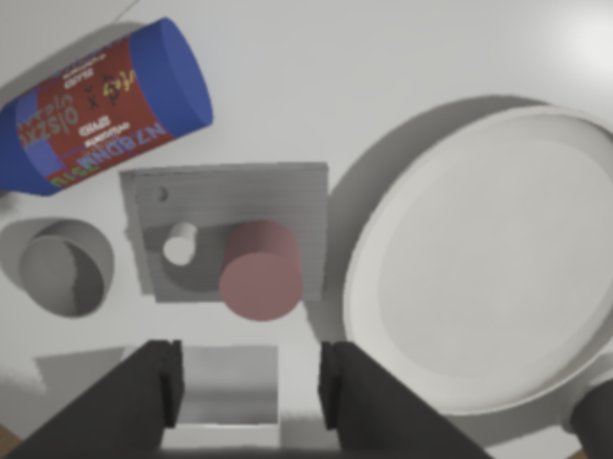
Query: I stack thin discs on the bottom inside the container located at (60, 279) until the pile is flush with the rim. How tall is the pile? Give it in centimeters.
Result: ~2.5 centimetres
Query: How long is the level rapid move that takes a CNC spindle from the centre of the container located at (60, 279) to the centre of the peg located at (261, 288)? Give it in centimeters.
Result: ~11.5 centimetres
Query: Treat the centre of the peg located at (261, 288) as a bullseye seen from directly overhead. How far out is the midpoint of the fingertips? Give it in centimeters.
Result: ~5.0 centimetres
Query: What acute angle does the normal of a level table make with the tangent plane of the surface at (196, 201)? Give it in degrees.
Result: ~90°
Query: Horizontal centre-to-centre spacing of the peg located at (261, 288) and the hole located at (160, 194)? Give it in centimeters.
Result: ~6.5 centimetres
